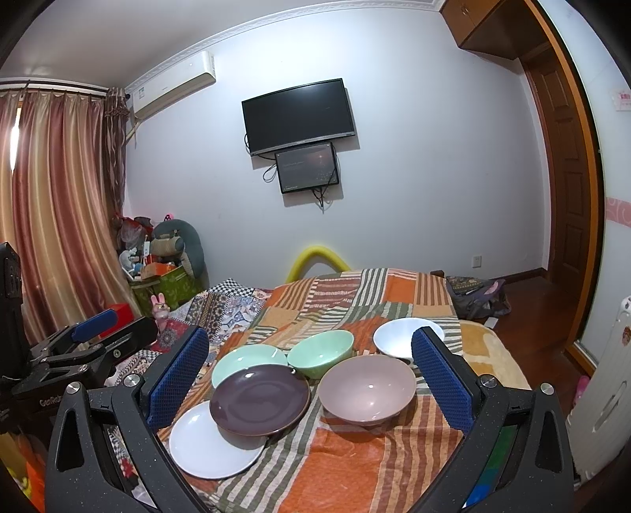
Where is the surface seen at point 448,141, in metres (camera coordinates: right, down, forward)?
(1.007, -0.865, 1.384)

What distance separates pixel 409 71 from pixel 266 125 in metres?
1.144

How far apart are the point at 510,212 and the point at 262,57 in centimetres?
231.1

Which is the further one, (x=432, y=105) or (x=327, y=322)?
(x=432, y=105)

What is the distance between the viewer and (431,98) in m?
1.302

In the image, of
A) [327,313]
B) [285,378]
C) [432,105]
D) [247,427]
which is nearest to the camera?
[247,427]

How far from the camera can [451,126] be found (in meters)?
1.344

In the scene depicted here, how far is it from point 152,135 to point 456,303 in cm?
277.1

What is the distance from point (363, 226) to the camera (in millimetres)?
1659

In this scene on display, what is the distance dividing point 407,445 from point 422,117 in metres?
1.819

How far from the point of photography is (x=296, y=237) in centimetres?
174.5

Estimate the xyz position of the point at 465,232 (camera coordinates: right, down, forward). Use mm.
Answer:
(1185, -228, 1555)

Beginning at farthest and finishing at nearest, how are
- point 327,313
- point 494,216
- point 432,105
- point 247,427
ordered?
1. point 494,216
2. point 432,105
3. point 327,313
4. point 247,427

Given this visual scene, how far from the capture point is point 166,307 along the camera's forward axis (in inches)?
41.78

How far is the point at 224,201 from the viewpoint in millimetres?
1737

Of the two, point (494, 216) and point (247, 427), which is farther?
point (494, 216)

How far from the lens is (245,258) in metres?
1.844

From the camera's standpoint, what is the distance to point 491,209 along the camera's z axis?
4.815 feet

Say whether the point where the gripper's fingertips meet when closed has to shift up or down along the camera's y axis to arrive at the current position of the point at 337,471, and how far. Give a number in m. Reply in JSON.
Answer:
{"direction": "down", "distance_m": 0.261}

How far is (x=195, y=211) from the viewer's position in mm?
1789

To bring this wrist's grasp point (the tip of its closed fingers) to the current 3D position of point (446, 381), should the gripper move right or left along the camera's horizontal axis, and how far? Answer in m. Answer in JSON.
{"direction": "right", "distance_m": 0.056}

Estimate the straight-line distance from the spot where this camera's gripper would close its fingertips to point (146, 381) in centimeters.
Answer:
8.7

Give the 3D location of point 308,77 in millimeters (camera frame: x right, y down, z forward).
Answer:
(-1, -1325, 1382)

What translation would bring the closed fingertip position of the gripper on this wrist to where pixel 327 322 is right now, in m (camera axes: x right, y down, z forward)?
(0.056, 0.150, 0.607)

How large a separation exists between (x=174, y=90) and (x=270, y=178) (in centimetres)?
120.2

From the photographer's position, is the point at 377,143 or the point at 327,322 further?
the point at 377,143

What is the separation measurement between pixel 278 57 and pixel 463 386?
81.12 inches
